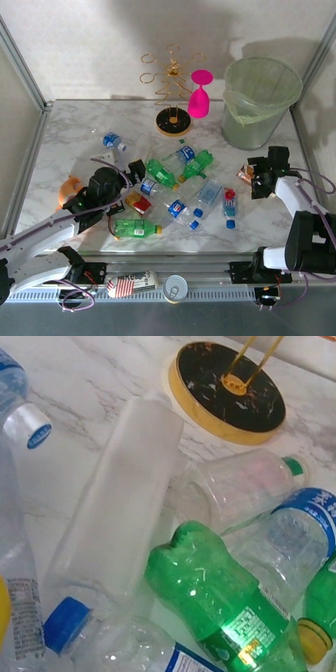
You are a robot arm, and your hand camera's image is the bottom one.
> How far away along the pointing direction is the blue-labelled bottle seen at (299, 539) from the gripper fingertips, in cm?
Approximately 17.3 centimeters
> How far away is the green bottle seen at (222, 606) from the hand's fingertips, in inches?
Approximately 6.3 inches
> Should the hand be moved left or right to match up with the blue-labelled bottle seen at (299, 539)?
Right
